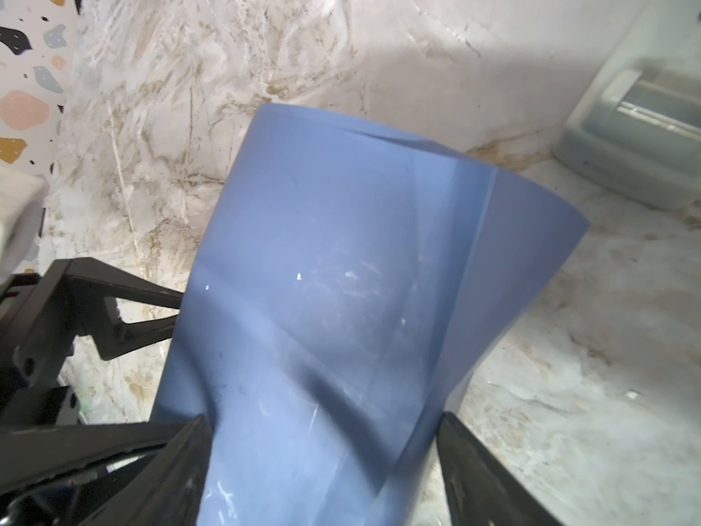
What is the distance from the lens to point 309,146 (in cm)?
10.8

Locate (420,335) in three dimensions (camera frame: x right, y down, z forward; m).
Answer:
(0.020, 0.020, 0.090)

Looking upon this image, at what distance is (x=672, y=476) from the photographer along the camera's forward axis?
0.411 feet

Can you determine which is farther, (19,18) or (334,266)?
(19,18)

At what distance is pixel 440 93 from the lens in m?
0.168

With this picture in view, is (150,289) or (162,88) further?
(162,88)

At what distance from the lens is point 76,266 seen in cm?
15.6

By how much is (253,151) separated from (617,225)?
0.514ft

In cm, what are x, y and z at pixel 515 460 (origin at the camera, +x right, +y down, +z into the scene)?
(7.7, 8.7, 14.7)

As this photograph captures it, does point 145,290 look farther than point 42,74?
No

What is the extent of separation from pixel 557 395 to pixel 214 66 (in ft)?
1.085

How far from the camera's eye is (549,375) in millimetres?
143

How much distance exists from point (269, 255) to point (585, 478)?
0.161 m

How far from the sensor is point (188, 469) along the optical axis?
7.6 centimetres

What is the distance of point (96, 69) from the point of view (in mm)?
369

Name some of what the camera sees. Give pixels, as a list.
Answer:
- clear plastic container (660, 127)

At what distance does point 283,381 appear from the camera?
4.53 inches

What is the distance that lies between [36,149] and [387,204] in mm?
673
